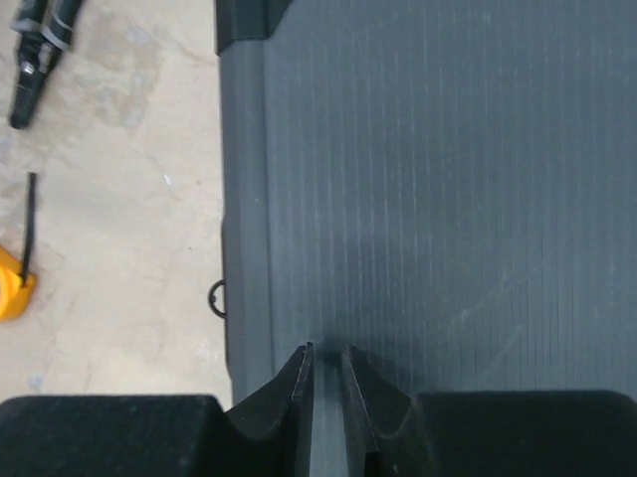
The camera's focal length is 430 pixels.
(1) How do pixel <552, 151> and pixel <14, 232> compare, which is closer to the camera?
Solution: pixel <552, 151>
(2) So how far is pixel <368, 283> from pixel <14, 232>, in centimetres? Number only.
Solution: 34.9
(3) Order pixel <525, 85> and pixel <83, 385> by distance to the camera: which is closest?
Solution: pixel <525, 85>
